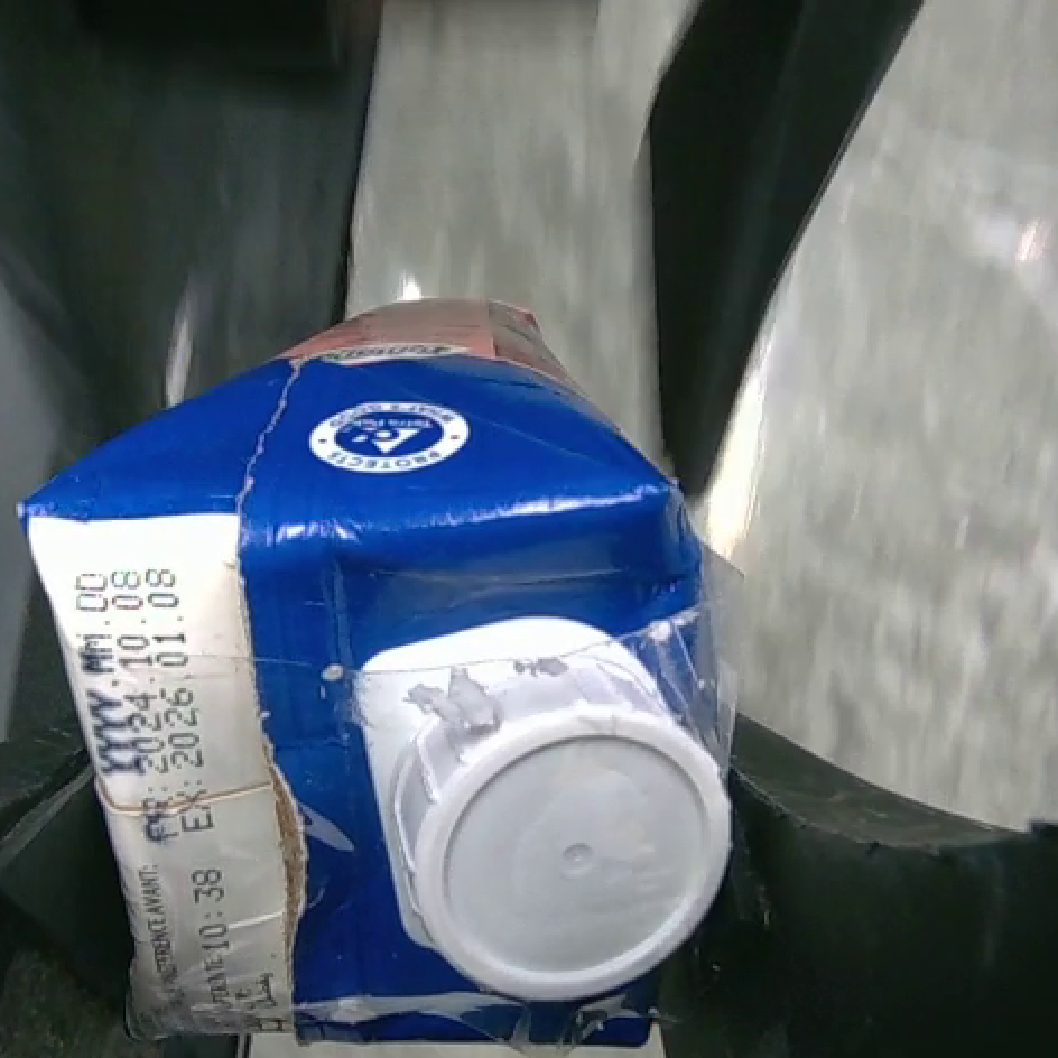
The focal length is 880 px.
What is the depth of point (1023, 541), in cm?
33.5
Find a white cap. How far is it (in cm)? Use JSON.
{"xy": [561, 812], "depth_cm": 7.2}
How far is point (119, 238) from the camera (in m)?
0.40
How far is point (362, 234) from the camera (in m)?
0.39
